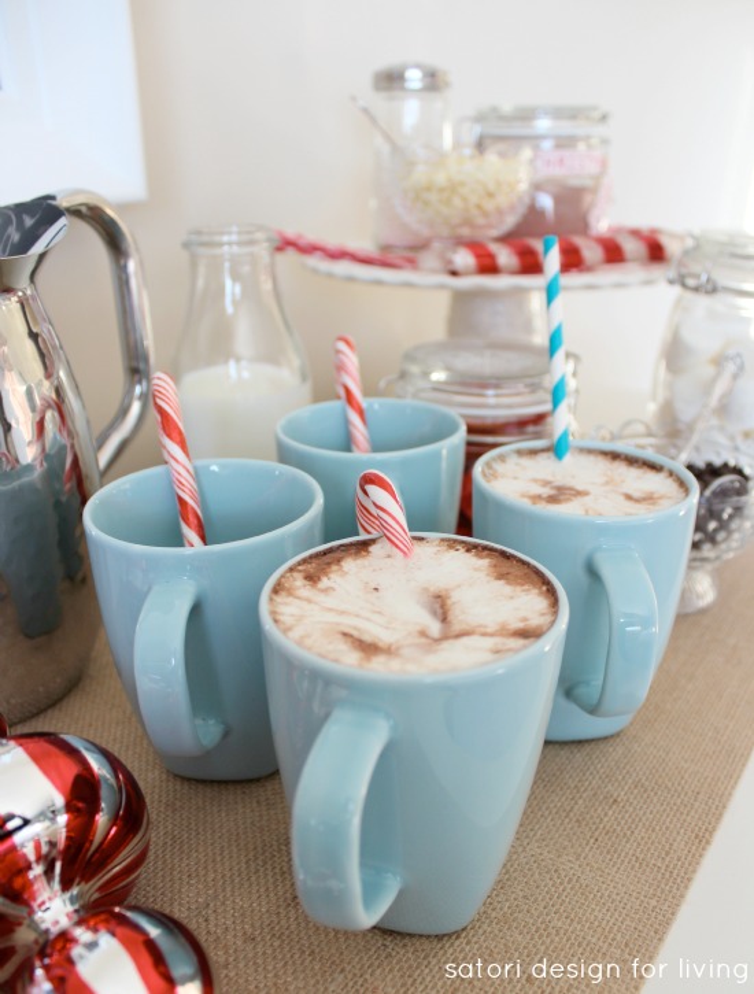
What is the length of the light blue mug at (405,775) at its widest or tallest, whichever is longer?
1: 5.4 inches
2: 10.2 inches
1
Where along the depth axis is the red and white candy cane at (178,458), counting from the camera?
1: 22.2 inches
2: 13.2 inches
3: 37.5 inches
1
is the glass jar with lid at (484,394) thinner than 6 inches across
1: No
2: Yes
2
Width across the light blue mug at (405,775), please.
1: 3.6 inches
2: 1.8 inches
1
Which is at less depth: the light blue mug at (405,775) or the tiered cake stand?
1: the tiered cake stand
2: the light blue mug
2
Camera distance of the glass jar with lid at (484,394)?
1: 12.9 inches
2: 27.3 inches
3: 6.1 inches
2
